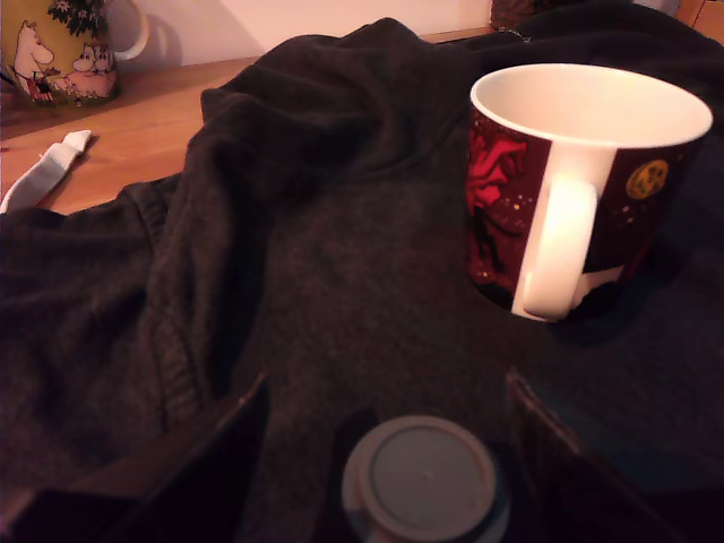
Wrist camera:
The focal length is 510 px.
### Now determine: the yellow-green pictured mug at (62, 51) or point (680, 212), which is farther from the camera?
The yellow-green pictured mug at (62, 51)

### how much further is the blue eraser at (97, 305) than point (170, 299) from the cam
No blue eraser in view, so I can't say.

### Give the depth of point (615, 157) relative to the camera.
6.1 inches

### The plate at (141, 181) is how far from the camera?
I'd need a view that shows the plate, and this one doesn't.

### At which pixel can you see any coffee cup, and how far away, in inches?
(587, 187), 6.3 inches

